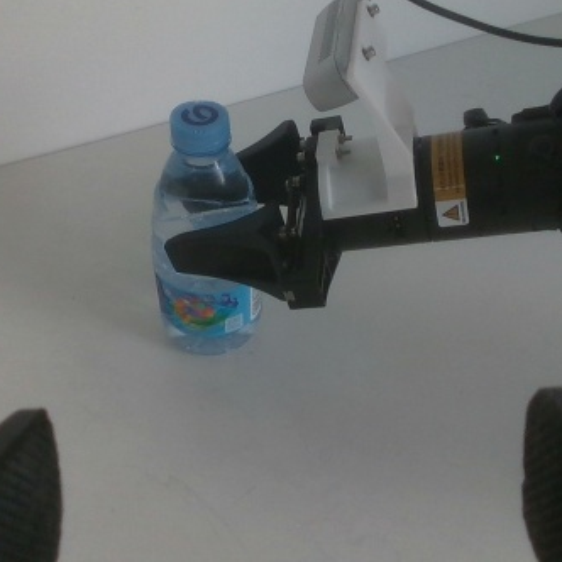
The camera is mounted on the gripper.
- quick check: the printed label at (x=449, y=170) left or right of the tool tip
- Right.
- Relative to my fingertips, how far to the side is the cap at (x=200, y=115)?
- 0.041 m left.
- Question for the scene: gripper goes 0.4 m ahead in its facing direction — is the printed label at (x=449, y=170) still beyond it? Reply YES or NO.
- NO.
- How far does the arm still need to advance before the fingertips are even with the cap at (x=200, y=115)?
- 0.291 m.
